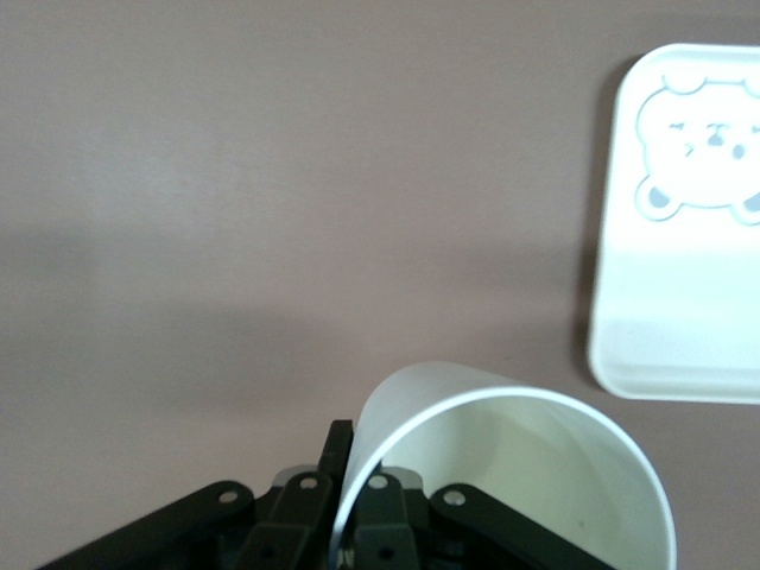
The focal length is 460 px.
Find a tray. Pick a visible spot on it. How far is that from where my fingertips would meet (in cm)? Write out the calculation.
Where the fingertips would meet: pixel (354, 464), depth ≈ 16.4 cm
Tray: pixel (666, 334), depth ≈ 30.6 cm
Ahead = object depth − fingertip depth = 30.6 − 16.4 = 14.2 cm
Right of the fingertips ≈ 20.0 cm
Down from the fingertips ≈ -3.3 cm
Total distance = √(ahead² + right² + down²) = √(14.2² + 20.0² + (-3.3)²) = 24.7 cm
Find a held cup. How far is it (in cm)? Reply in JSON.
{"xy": [524, 476], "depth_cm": 16.9}
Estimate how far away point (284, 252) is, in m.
0.304
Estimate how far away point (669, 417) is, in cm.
31.8
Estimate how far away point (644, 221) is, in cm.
29.5
